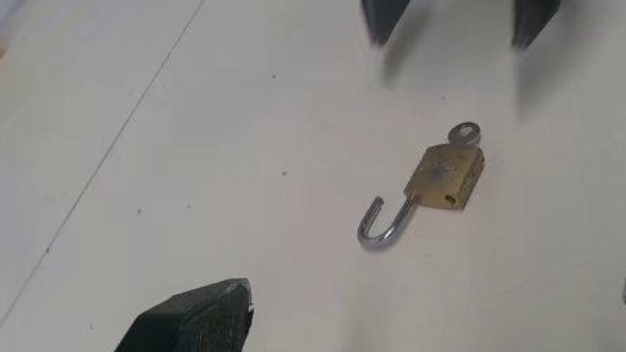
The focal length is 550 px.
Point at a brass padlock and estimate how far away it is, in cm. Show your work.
Pixel: (442, 182)
Edges: (371, 248), (479, 146)
Size in the image = √((479 - 371)² + (248 - 146)²) = 149 px
True size ≈ 5.3 cm
Distance = focal length × true size / size in the image = 550 × 5.3 / 149 = 19.6 cm
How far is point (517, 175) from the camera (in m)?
0.194
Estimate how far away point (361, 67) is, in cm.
26.7
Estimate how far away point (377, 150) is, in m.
0.231
